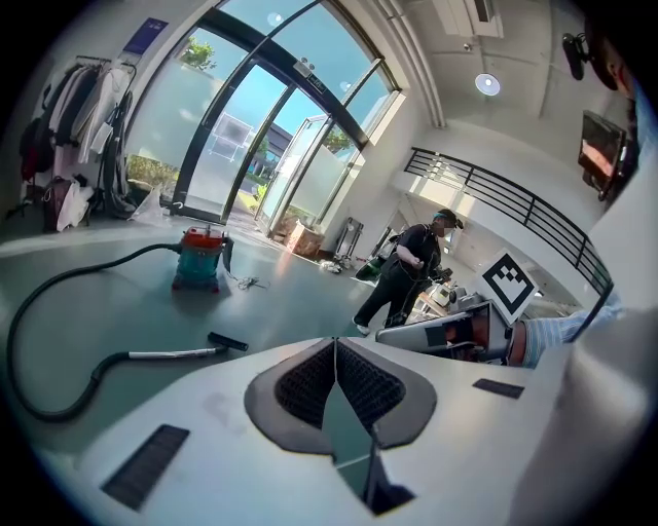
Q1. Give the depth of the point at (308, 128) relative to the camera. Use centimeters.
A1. 240.5cm

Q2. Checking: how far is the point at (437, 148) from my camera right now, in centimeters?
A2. 295.8cm

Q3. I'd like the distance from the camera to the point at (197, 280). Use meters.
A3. 0.931m

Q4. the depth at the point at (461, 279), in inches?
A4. 215.8in

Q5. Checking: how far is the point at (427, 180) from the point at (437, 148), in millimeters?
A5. 1065mm

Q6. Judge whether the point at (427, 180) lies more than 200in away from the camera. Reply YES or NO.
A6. NO

